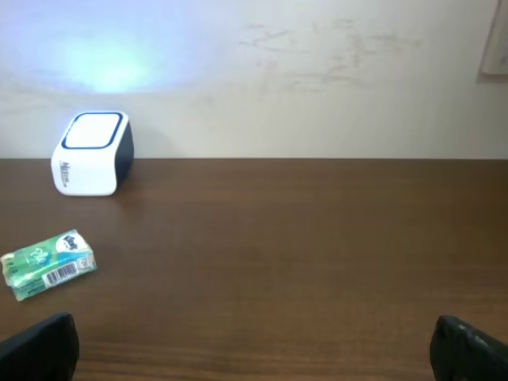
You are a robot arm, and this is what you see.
the teal packet at (56, 260) est. width (centimetres) ... 4.6
camera-to-teal packet at (56, 260) distance (centimetres) ... 34.7
the white barcode scanner at (93, 156) camera distance (centimetres) ... 49.4
required jaw opening for the white barcode scanner at (93, 156) (centimetres) ... 11.3
